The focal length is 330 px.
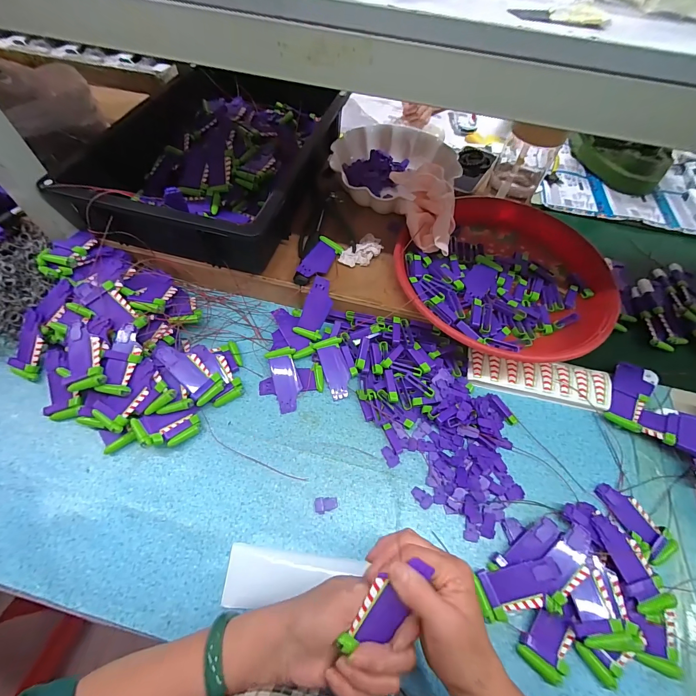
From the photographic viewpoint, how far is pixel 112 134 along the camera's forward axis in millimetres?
513

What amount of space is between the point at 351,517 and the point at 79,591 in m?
0.292

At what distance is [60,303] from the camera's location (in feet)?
1.461

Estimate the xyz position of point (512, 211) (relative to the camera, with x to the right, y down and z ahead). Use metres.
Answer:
(0.285, -0.237, 0.577)

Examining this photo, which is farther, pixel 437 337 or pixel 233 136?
pixel 233 136

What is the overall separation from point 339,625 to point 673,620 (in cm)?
37.2

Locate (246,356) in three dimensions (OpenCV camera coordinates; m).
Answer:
(-0.149, 0.013, 0.489)

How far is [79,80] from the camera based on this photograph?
20.79 inches

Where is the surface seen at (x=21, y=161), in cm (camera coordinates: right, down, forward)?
(-39.9, -22.7, 40.6)

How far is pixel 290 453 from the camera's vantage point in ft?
1.395

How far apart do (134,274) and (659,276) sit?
89.6 centimetres

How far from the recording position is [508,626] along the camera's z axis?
34.7 cm

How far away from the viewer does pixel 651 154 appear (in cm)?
72.2

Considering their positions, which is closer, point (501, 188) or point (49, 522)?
point (49, 522)

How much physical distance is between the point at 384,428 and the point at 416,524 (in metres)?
0.117

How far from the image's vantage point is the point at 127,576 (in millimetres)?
355

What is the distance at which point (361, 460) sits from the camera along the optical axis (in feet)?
1.396

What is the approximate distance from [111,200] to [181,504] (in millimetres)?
381

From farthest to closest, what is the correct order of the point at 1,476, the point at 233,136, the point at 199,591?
the point at 233,136 → the point at 1,476 → the point at 199,591

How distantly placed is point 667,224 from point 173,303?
0.982 metres

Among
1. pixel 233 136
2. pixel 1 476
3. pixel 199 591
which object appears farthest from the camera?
pixel 233 136

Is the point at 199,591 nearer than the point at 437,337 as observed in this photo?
Yes

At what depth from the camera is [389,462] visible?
42.5cm
